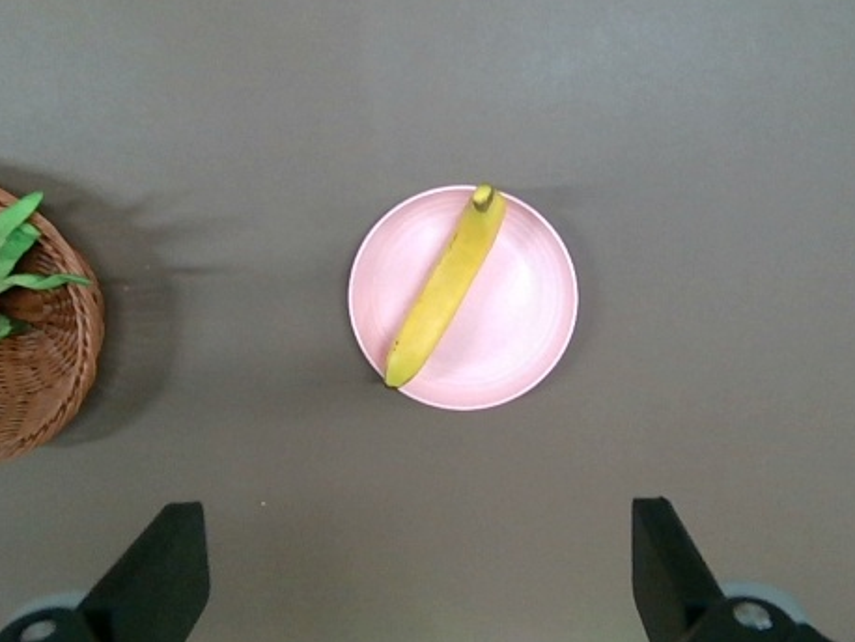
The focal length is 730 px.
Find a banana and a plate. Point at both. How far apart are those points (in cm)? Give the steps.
Banana: pixel (447, 284), depth ≈ 60.5 cm
Plate: pixel (529, 316), depth ≈ 64.2 cm
Gap in the image plane ≈ 7.8 cm
Depth gap = 64.2 − 60.5 = 3.7 cm
Distance = √(gap in the image plane² + depth gap²) = √(7.8² + 3.7²) = 8.6 cm
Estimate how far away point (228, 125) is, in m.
0.631
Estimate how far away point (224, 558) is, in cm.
69.1
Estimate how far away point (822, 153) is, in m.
0.623
